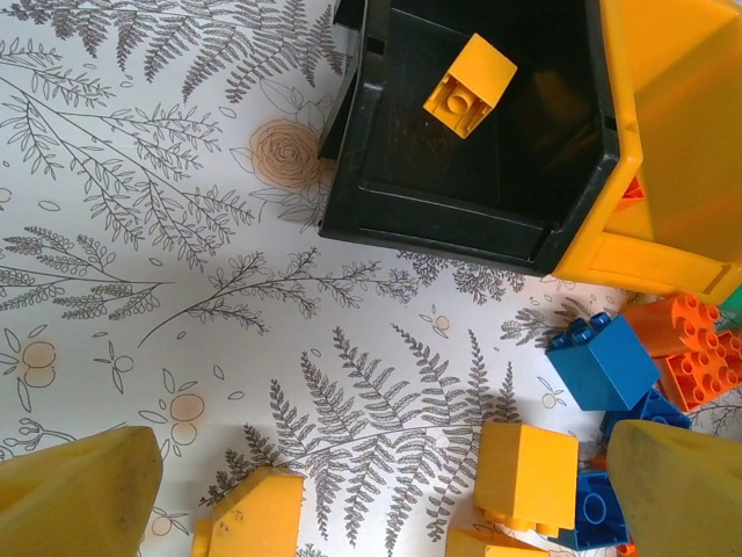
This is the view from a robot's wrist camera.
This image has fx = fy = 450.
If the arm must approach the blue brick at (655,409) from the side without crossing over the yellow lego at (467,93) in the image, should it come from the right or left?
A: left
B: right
B
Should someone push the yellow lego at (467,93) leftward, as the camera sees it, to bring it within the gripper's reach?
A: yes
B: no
A
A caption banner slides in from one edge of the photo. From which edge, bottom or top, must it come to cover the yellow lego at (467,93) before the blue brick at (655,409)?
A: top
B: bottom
A
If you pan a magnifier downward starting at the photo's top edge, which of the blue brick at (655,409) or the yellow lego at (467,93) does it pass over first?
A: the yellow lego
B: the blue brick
A
